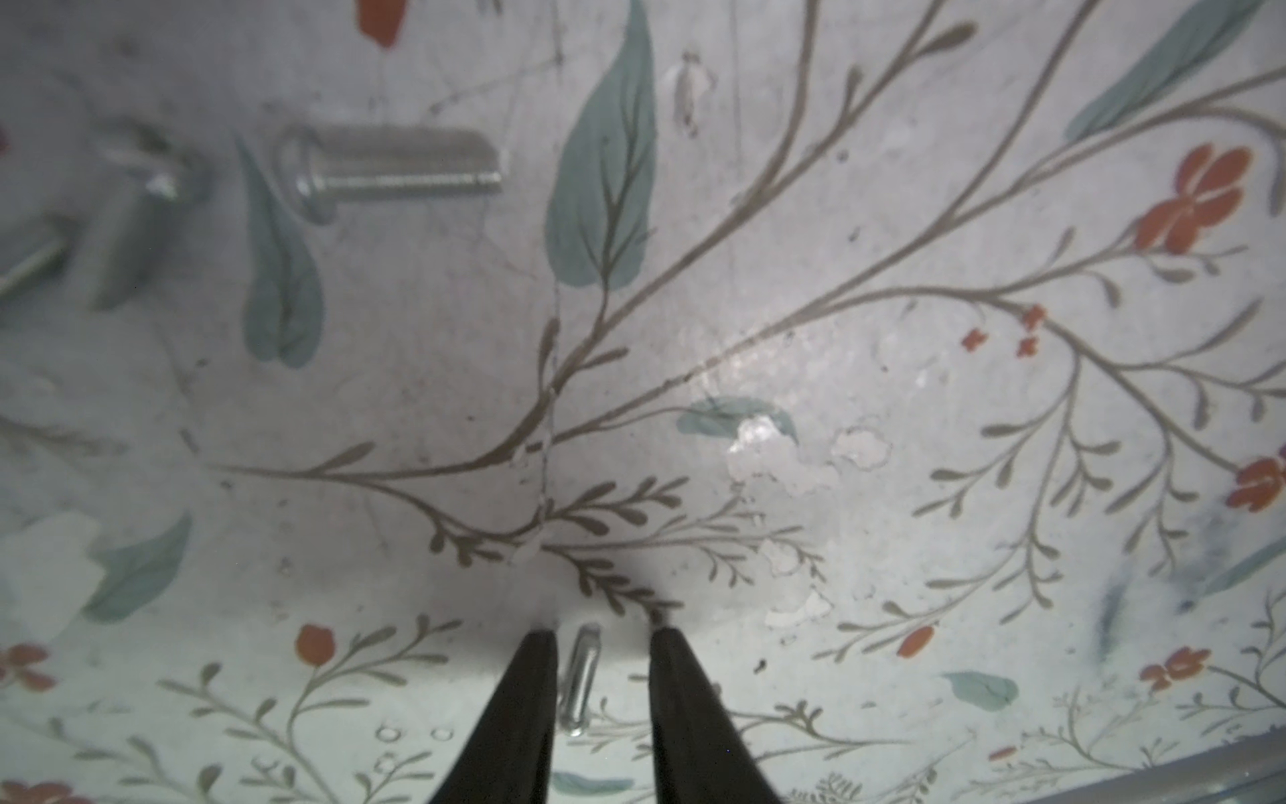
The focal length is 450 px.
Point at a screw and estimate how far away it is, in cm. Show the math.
Pixel: (341, 163)
Opposite edges: (276, 173), (501, 178)
Apparent size = sqrt((501 - 276)^2 + (178 - 173)^2) = 225 px
Actual size: about 2.7 cm
Depth = focal length * actual size / apparent size = 450 * 2.7 / 225 = 5.4 cm
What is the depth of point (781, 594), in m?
0.10
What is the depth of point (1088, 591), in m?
0.10
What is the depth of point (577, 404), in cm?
7.2
